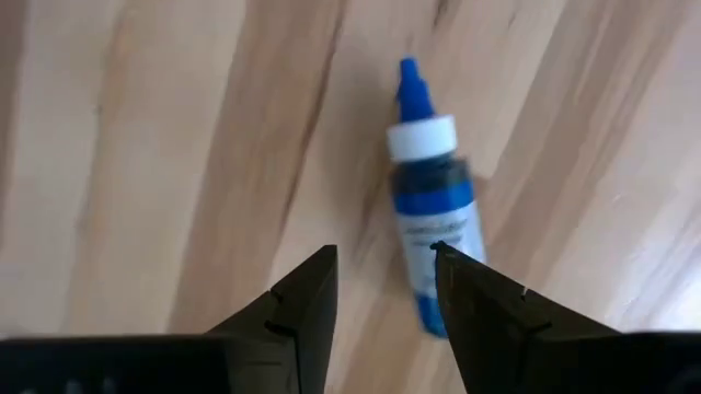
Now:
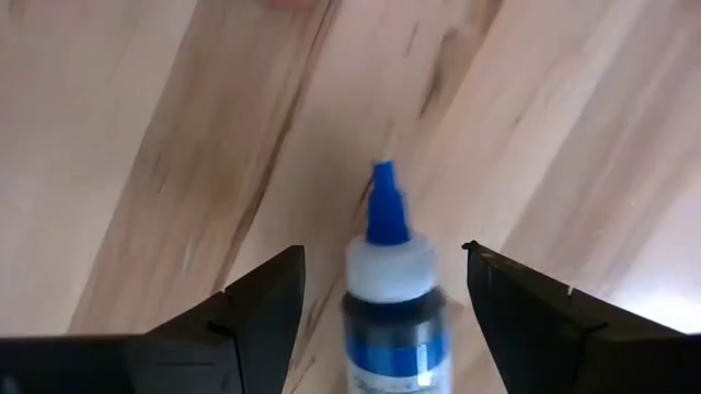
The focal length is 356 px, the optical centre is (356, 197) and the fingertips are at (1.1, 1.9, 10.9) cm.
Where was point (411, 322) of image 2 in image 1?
[442, 169]
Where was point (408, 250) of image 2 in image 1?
[434, 120]
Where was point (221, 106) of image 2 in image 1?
[281, 47]
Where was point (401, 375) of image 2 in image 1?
[438, 212]
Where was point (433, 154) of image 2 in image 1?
[446, 56]
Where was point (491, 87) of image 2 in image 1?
out of view
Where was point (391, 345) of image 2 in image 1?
[428, 190]
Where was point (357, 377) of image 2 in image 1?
[406, 228]
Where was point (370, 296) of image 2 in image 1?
[409, 156]
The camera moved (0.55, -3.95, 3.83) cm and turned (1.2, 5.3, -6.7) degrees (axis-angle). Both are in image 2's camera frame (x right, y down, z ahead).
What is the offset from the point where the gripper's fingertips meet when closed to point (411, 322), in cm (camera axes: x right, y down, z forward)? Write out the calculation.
In image 1: (442, 169)
Lens distortion: small
Corrected for the turn = (442, 169) rotated by (-1.2, -5.3, 6.7) degrees = (410, 185)
Parallax in y = 185 - 322 = -137 px
Pixels from centre = 185 - 197 = -12 px
Depth = (focal length * move down - pixels from centre * move ahead) / parallax = (356 * (-3.95) - (-12) * 3.83) / (-137) = (-1406.2 - (-45.96)) / (-137) = -1360.24 / (-137) = 9.9 cm
Right of the camera = (x - centre x) * depth / focal length = (411 - 356) * 9.9 / 356 = 1.5 cm
Down from the camera = (y - centre y) * depth / focal length = (322 - 197) * 9.9 / 356 = 3.5 cm
Offset = (right, down, depth) - fingertips = (1.5, 3.5, 9.9) - (1.1, 1.9, 10.9) = (0.4, 1.6, -1.0) cm
Would closing now pinch that exact spot? maybe
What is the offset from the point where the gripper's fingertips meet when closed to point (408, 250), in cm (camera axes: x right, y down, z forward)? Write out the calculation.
In image 1: (434, 120)
Lens distortion: small
Corrected for the turn = (434, 120) rotated by (-1.2, -5.3, 6.7) degrees = (408, 136)
Parallax in y = 136 - 250 = -114 px
Pixels from centre = 136 - 197 = -61 px
Depth = (focal length * move down - pixels from centre * move ahead) / parallax = (356 * (-3.95) - (-61) * 3.83) / (-114) = (-1406.2 - (-233.63)) / (-114) = -1172.57 / (-114) = 10.3 cm
Right of the camera = (x - centre x) * depth / focal length = (408 - 356) * 10.3 / 356 = 1.5 cm
Down from the camera = (y - centre y) * depth / focal length = (250 - 197) * 10.3 / 356 = 1.5 cm
Offset = (right, down, depth) - fingertips = (1.5, 1.5, 10.3) - (1.1, 1.9, 10.9) = (0.4, -0.4, -0.6) cm
Would closing now pinch that exact spot? yes
